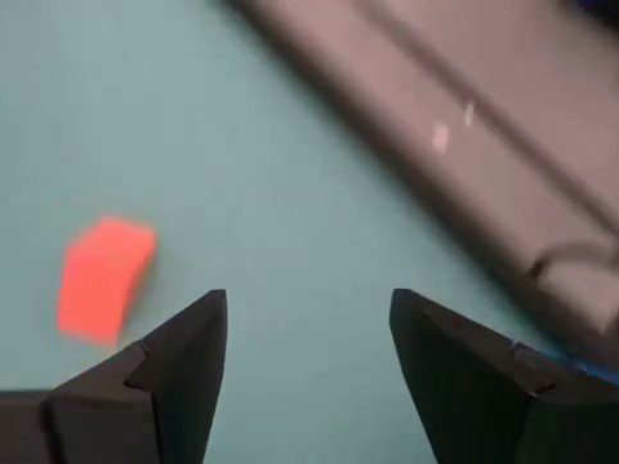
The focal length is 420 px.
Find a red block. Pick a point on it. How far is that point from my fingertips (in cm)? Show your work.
Where the fingertips would meet: at (309, 304), depth ≈ 10.9 cm
Red block: at (110, 253), depth ≈ 19.1 cm
Forward = object depth - fingertip depth = 19.1 - 10.9 = 8.2 cm
Right of the fingertips ≈ -8.4 cm
Down from the fingertips ≈ -1.0 cm
Total distance = sqrt(forward^2 + right^2 + down^2) = sqrt(8.2^2 + (-8.4)^2 + (-1.0)^2) = 11.8 cm
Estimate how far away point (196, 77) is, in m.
0.256
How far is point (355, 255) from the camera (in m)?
0.225
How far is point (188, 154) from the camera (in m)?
0.236
